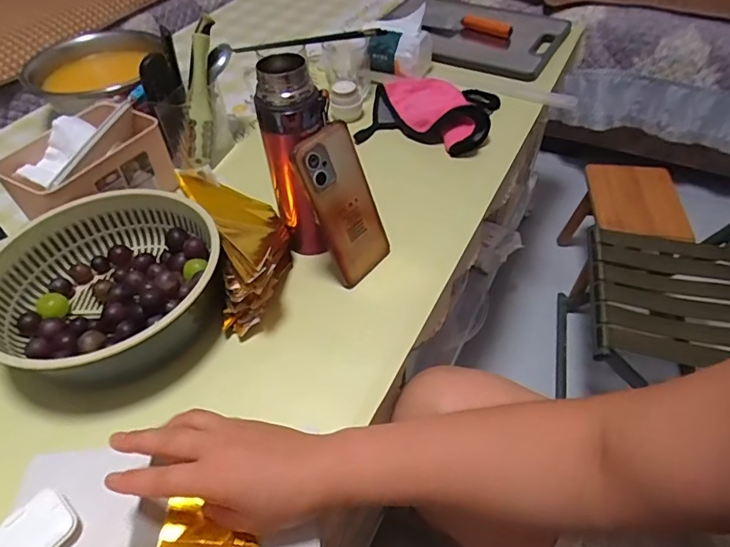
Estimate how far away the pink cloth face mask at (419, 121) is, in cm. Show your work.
Edge pixels: (354, 139), (499, 100)
Real span parallel to the image plane ≈ 22.5 cm
Span in the image = √((499 − 354)² + (139 − 100)²) = 150 px
Focal length ≈ 500 px
Depth = focal length × real span / span in the image = 500 × 22.5 / 150 = 75.0 cm
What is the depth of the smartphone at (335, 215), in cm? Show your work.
Edge pixels: (315, 133), (372, 270)
Real span parallel to the image plane ≈ 15.3 cm
Span in the image = √((372 − 315)² + (270 − 133)²) = 148 px
Depth = focal length × real span / span in the image = 500 × 15.3 / 148 = 51.7 cm
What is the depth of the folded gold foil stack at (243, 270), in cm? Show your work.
Edge pixels: (192, 170), (244, 338)
Real span parallel to the image plane ≈ 19.1 cm
Span in the image = √((244 − 192)² + (338 − 170)²) = 176 px
Depth = focal length × real span / span in the image = 500 × 19.1 / 176 = 54.3 cm
